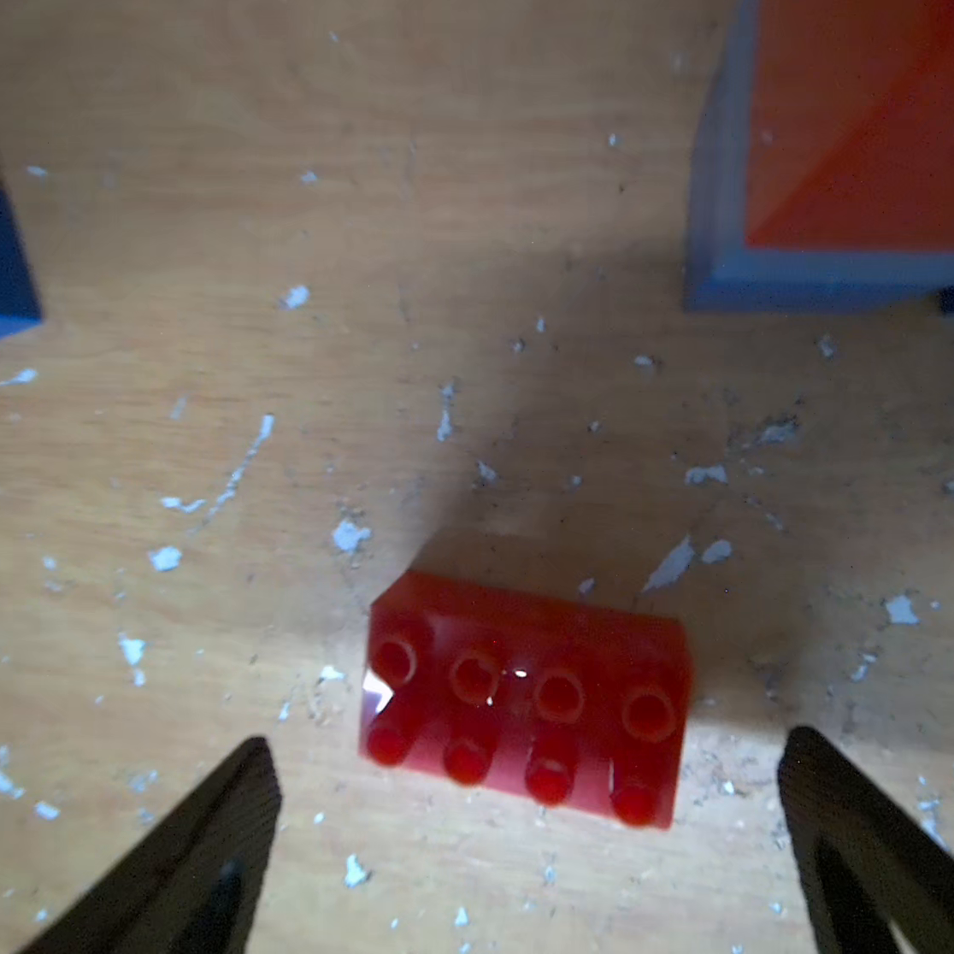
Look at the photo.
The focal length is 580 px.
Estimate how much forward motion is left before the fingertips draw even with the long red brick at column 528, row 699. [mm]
roughly 15 mm
